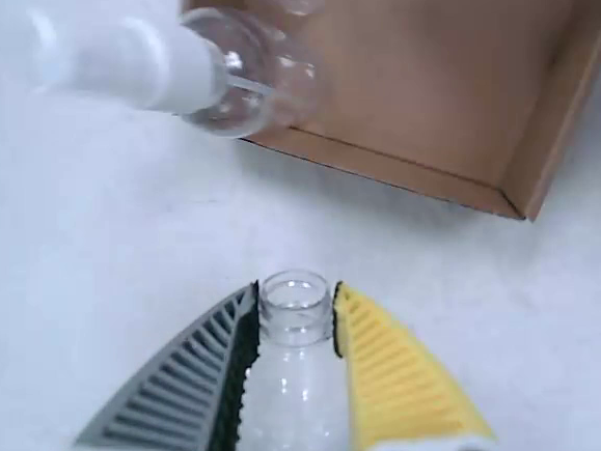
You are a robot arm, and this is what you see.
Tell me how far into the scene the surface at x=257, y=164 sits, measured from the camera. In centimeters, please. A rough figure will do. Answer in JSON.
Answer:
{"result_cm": 25}
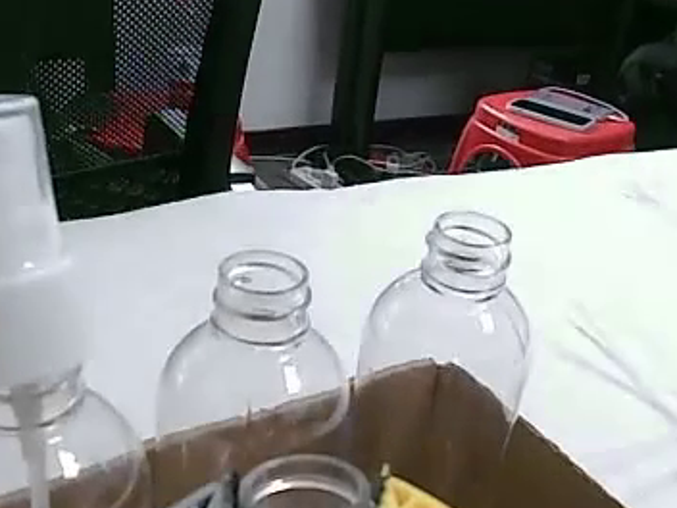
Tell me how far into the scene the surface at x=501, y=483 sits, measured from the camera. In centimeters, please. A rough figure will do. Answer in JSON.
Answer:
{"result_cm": 24}
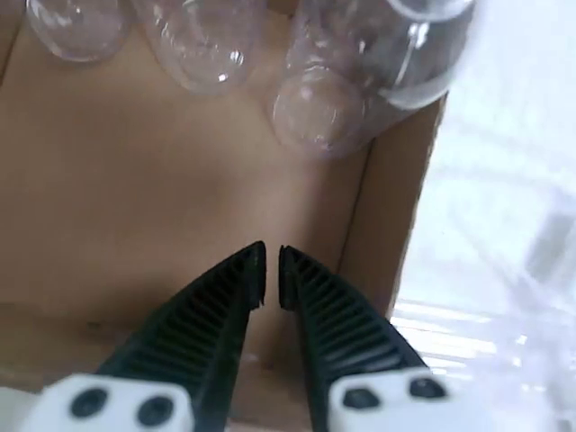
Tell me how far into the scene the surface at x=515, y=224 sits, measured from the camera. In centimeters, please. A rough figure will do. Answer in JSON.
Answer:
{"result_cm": 19}
